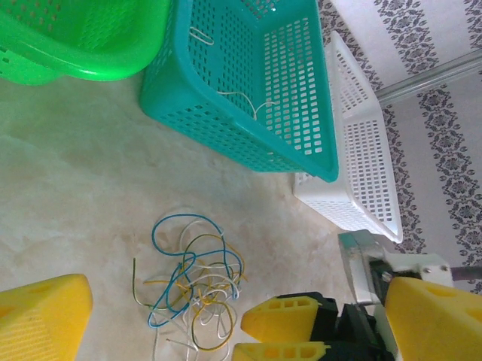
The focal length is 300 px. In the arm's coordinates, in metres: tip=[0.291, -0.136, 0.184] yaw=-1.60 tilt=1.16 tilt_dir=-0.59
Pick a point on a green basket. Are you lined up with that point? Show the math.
Green basket: pixel (86, 39)
Going straight down, the gripper lands at: (38, 302)
Error right in the picture ≈ -0.028 m (as if seen from straight overhead; perspective puts the point's pixel right of the landing spot)
Error up in the picture ≈ 0.195 m
Picture right, in the arm's axes = (cos(yaw), sin(yaw)) = (cos(-1.60), sin(-1.60)) = (-0.029, -1.000)
Picture up, in the arm's axes = (-sin(yaw), cos(yaw)) = (1.000, -0.029)
Move = error right × picture right + error up × picture up = -0.028 × (-0.029, -1.000) + 0.195 × (1.000, -0.029) = (0.196, 0.022) m
Target = tip + move = (0.291, -0.136) + (0.196, 0.022) = (0.487, -0.114) m
Length of the move = √(0.196² + 0.022²) = 0.197 m
Lined up (within 0.02 m)? 0.197 ≥ 0.02, so no
